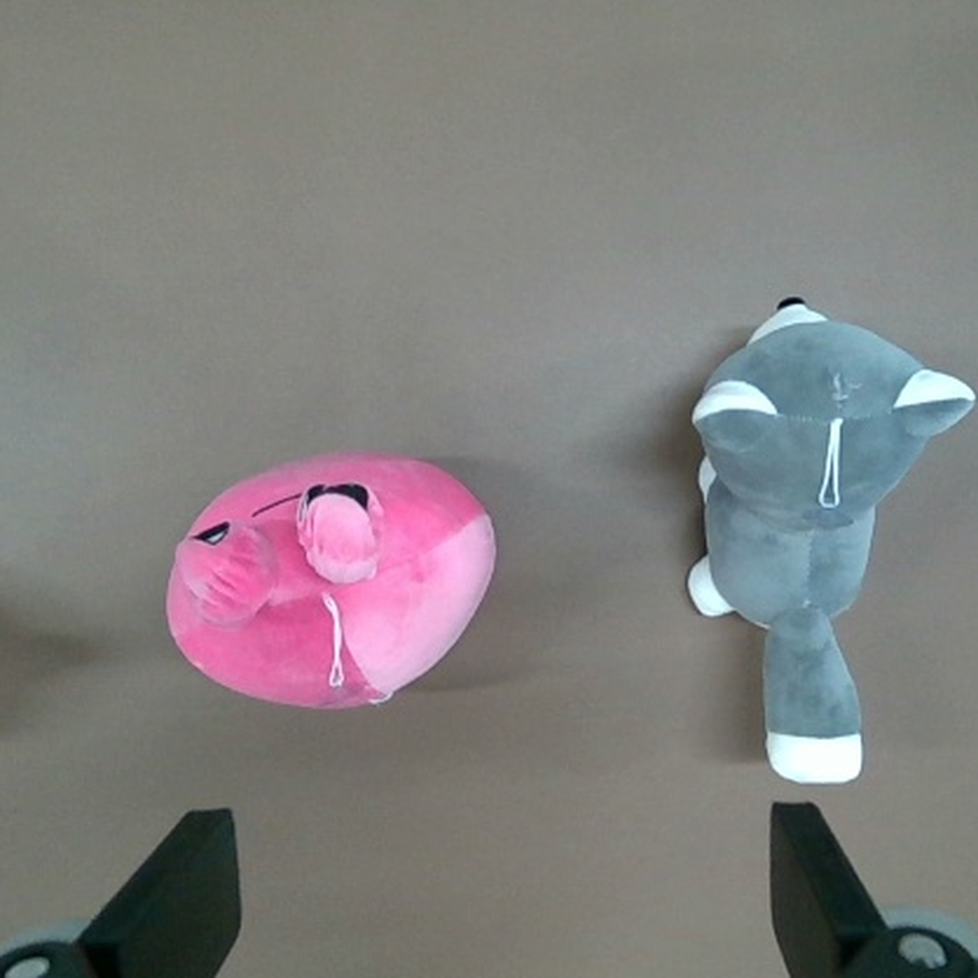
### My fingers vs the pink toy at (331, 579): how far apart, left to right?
Left 10.0 cm

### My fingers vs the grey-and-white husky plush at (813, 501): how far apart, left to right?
Right 14.3 cm

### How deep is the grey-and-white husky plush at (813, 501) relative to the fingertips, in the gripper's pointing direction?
31.3 cm

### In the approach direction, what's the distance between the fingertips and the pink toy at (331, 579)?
27.4 cm

